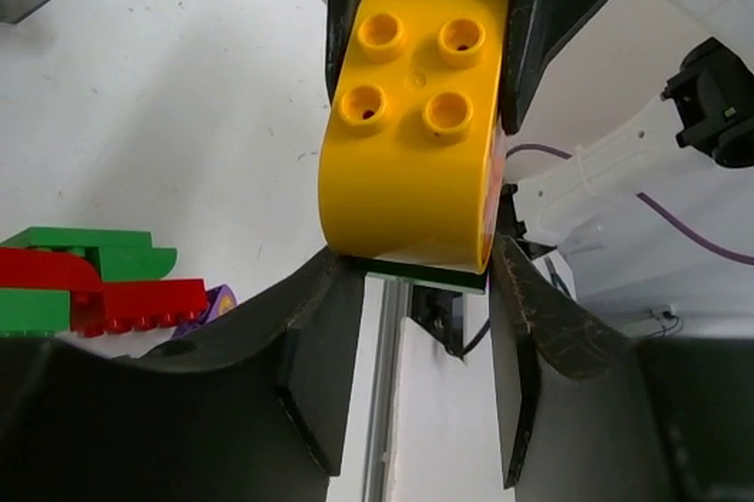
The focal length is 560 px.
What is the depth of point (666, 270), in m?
1.301
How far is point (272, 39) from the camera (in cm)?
54.7
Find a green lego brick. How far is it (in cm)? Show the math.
Pixel: (119, 264)
Edges: (93, 264), (174, 264)
Size in pixels = 174 - 93 = 81 px
Real size: about 4.4 cm
Distance = focal length * real size / size in pixels = 560 * 4.4 / 81 = 30.4 cm
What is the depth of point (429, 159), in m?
0.098
